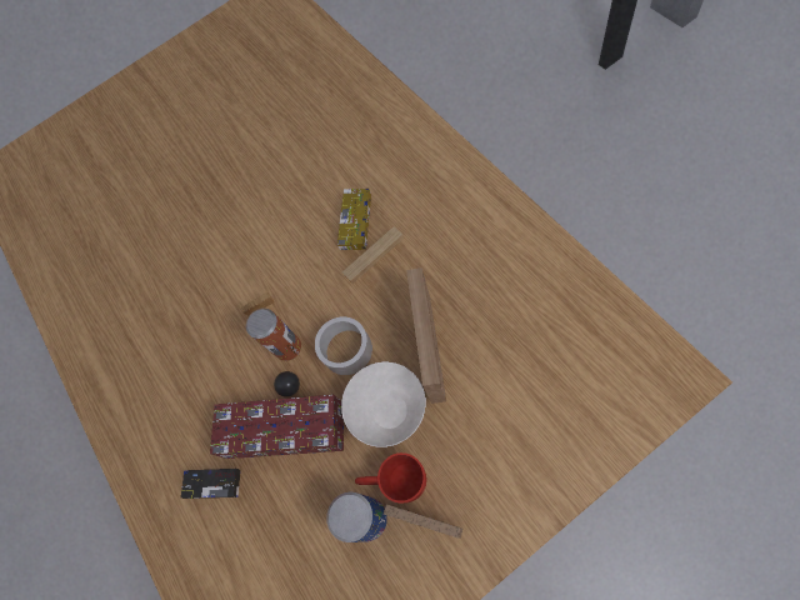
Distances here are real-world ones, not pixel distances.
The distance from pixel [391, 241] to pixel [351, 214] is 10 cm.
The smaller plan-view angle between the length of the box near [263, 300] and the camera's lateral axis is 30°.
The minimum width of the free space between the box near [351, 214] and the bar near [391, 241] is 1 cm.
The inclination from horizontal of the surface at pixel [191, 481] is 0°.
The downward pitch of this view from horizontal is 65°.
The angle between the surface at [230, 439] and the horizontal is 0°.
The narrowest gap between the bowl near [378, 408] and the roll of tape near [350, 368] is 3 cm.
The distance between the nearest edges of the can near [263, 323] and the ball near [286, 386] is 3 cm.
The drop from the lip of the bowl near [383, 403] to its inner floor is 6 cm.
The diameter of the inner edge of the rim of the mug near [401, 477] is 7 cm.
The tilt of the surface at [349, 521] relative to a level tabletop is 0°.
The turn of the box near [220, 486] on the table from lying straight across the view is 1°.
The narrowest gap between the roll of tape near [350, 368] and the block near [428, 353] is 9 cm.
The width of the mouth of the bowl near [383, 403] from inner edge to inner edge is 13 cm.
